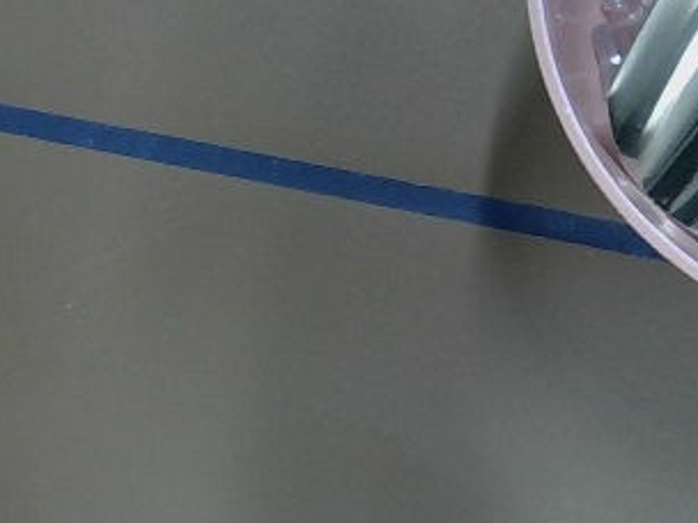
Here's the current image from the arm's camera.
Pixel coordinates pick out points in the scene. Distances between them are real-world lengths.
dist the spot at pixel x=632, y=365 to the spot at pixel x=274, y=420: 12.7 cm
the spot at pixel x=166, y=269 camera range: 38.4 cm
Euclidean the spot at pixel x=274, y=205–the spot at pixel x=166, y=269: 4.6 cm
viewer distance to the spot at pixel x=432, y=219: 36.7 cm
true distance the spot at pixel x=547, y=324 to the spot at pixel x=432, y=219: 5.4 cm
viewer distance to the spot at pixel x=547, y=324: 36.0 cm
